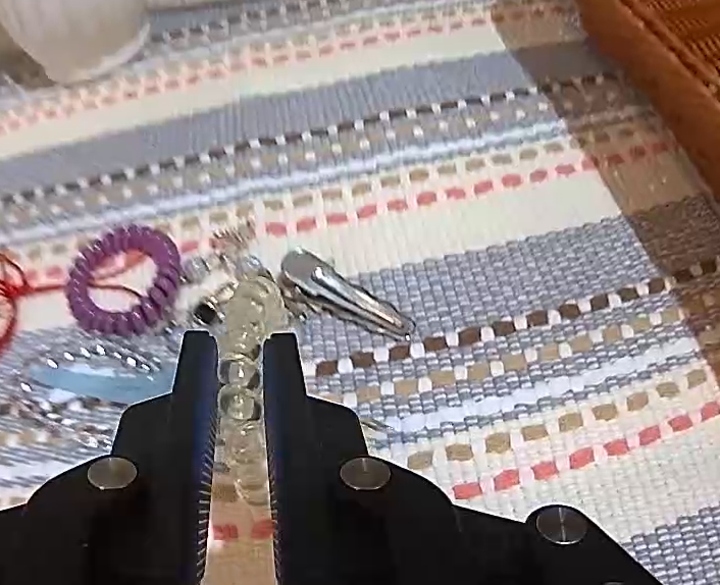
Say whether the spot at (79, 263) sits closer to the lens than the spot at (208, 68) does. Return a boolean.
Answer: true
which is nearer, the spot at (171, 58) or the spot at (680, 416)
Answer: the spot at (680, 416)
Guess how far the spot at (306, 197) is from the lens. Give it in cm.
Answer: about 26.8 cm
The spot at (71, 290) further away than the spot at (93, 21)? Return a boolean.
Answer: false
